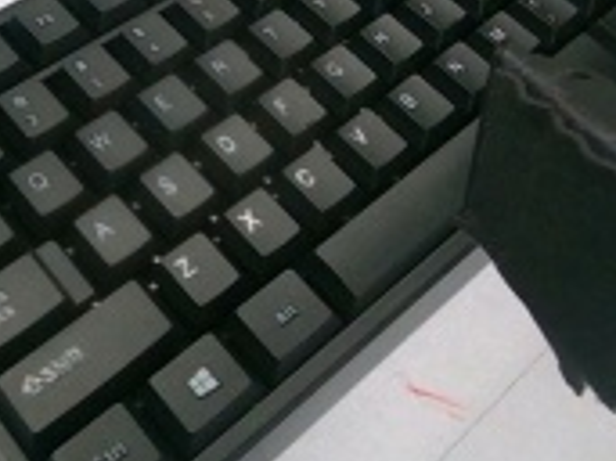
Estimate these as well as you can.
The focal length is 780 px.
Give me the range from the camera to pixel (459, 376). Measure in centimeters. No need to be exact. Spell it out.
nineteen centimetres

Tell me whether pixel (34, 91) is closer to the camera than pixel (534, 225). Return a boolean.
false

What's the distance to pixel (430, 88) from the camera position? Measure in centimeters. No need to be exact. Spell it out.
twenty-one centimetres

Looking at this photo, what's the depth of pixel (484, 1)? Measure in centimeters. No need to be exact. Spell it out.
twenty-three centimetres

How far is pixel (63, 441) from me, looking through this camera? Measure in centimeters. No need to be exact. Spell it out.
fifteen centimetres

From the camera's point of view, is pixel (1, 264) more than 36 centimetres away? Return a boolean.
false

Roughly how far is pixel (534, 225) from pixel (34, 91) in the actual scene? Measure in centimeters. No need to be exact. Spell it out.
thirteen centimetres

